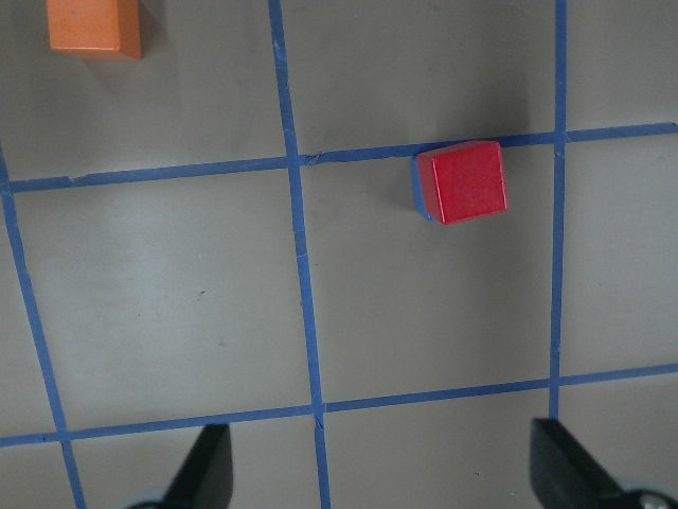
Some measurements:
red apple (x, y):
Not in this picture.
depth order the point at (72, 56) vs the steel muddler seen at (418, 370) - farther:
Not in the image.
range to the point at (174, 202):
43 centimeters.
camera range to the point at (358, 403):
48 centimeters.
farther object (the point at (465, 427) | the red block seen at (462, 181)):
The point at (465, 427).
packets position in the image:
Packets not found.
